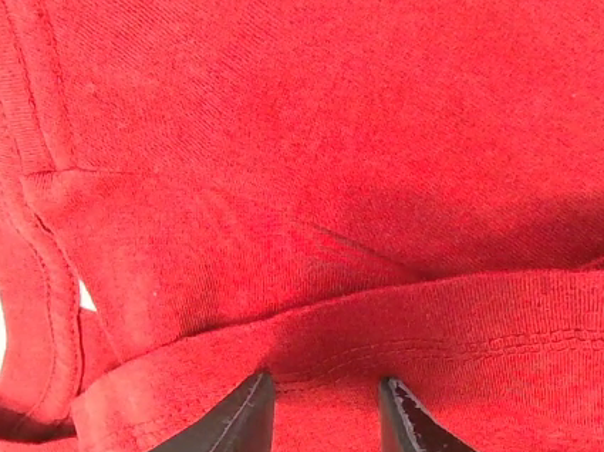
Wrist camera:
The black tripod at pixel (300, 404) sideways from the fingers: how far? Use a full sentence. No black tripod in view, so I can't say.
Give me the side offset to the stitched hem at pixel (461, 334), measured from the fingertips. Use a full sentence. With respect to the gripper tips, the lateral displacement of the stitched hem at pixel (461, 334) is 3.3 centimetres to the right.
